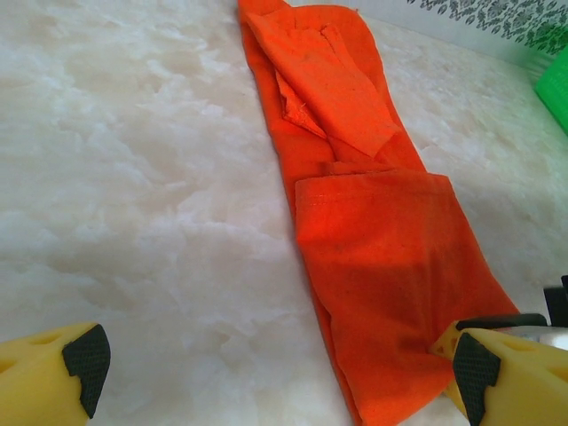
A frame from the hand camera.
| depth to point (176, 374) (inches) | 7.2 |
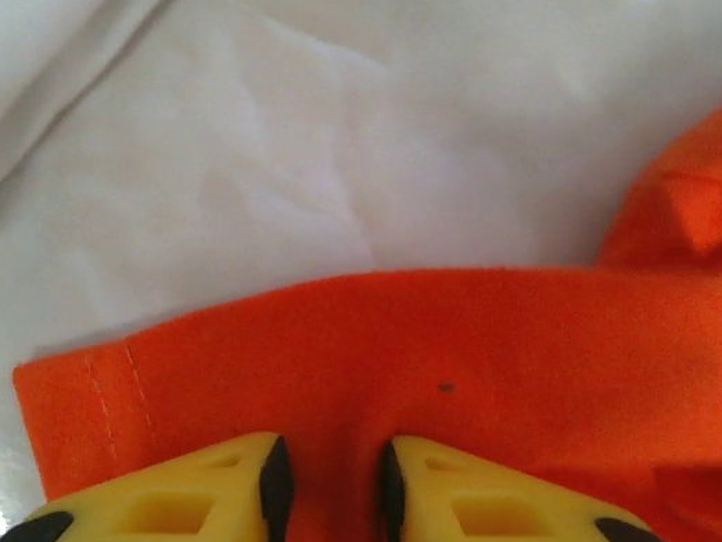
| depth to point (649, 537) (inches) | 2.5 |
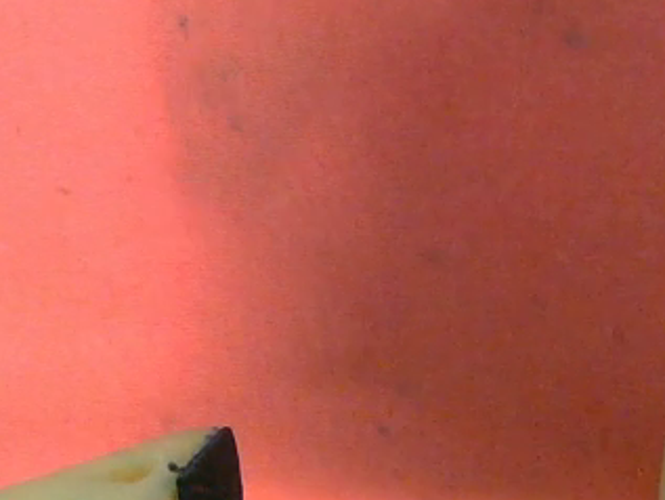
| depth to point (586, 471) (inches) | 3.9 |
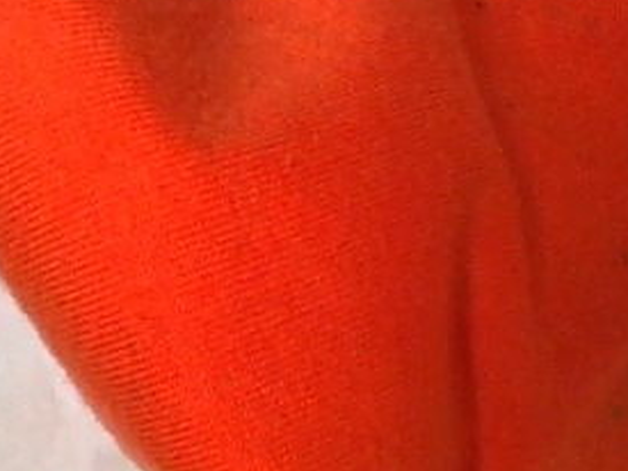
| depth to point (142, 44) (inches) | 2.8 |
